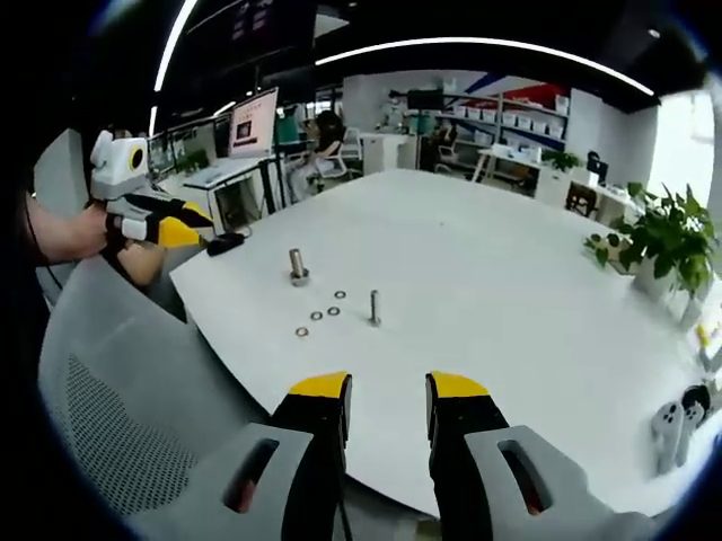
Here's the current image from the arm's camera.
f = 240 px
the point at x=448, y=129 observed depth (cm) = 449
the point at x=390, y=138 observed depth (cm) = 323
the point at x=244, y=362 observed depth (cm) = 28
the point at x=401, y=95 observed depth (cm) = 424
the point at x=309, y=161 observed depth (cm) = 228
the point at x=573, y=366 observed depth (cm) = 25
